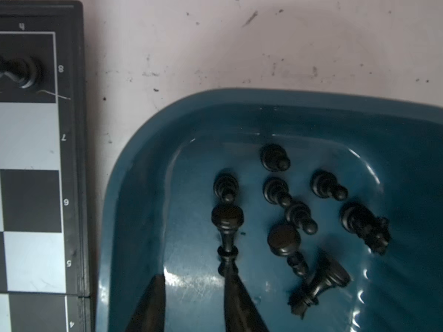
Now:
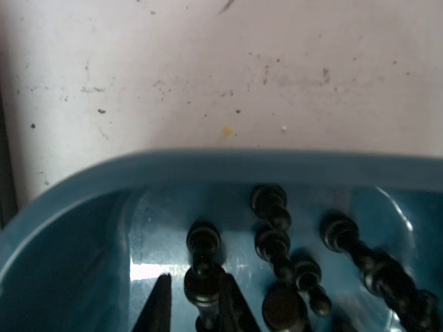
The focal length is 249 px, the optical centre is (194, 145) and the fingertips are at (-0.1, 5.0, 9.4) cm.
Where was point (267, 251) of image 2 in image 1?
[273, 192]
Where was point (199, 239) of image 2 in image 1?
[223, 183]
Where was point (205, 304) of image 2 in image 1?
[227, 231]
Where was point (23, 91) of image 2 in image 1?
[100, 73]
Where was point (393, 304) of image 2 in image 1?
[361, 231]
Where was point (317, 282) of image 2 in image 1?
[308, 216]
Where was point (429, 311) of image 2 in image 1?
[382, 228]
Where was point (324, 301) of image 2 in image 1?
[313, 224]
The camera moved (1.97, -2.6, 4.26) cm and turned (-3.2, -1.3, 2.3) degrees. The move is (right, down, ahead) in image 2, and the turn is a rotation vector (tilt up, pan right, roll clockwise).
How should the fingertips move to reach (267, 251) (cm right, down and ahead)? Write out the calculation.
In image 1: (273, 192)
Lens distortion: small
Without the rotation = (273, 192) rotated by (3.2, 1.3, -2.3) degrees = (280, 175)
Parallax in y = 175 - 251 = -76 px
Pixels from centre = 175 - 145 = 30 px
Depth = (focal length * move down - pixels from centre * move ahead) / parallax = (249 * (-2.6) - 30 * 4.26) / (-76) = (-647.4 - 127.8) / (-76) = -775.2 / (-76) = 10.2 cm
Right of the camera ≈ 3.0 cm
Down from the camera ≈ 4.0 cm
From the fingertips = (right, down, depth) - fingertips = (3.0, 4.0, 10.2) - (-0.1, 5.0, 9.4) = (3.1, -1.0, 0.8) cm
If I closed now, would that point be between the fingertips? maybe
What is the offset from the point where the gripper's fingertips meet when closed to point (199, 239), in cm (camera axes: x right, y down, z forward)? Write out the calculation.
In image 1: (223, 183)
Lens distortion: small
Without the rotation = (223, 183) rotated by (3.2, 1.3, -2.3) degrees = (230, 168)
Parallax in y = 168 - 239 = -71 px
Pixels from centre = 168 - 145 = 23 px
Depth = (focal length * move down - pixels from centre * move ahead) / parallax = (249 * (-2.6) - 23 * 4.26) / (-71) = (-647.4 - 97.98) / (-71) = -745.38 / (-71) = 10.5 cm
Right of the camera ≈ 0.2 cm
Down from the camera ≈ 3.7 cm
From the fingertips = (right, down, depth) - fingertips = (0.2, 3.7, 10.5) - (-0.1, 5.0, 9.4) = (0.3, -1.3, 1.1) cm
If I closed now, would that point be between the fingertips? no
